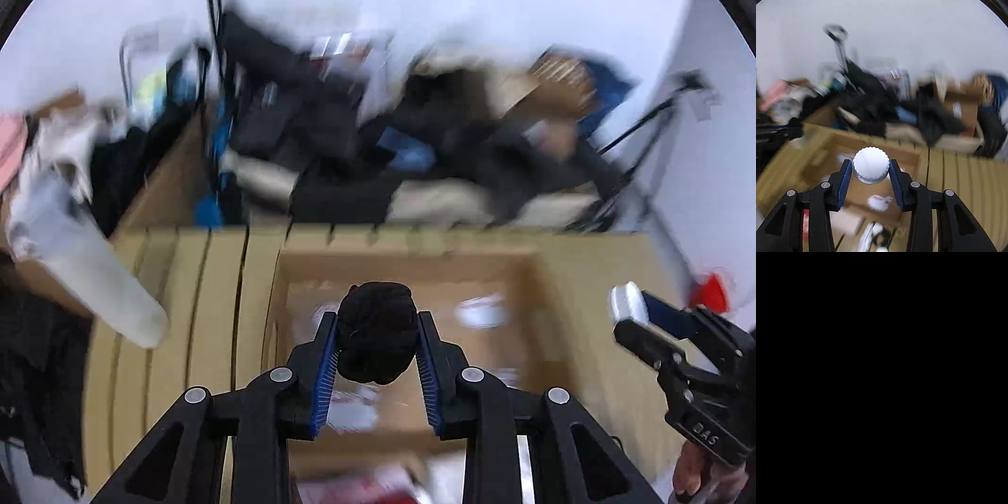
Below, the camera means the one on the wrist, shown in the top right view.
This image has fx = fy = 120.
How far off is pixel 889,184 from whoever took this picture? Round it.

31 centimetres

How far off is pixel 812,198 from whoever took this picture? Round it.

6 centimetres

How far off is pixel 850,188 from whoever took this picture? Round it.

30 centimetres

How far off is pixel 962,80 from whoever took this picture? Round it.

65 centimetres

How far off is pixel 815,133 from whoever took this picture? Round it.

49 centimetres

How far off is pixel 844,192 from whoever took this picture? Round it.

8 centimetres

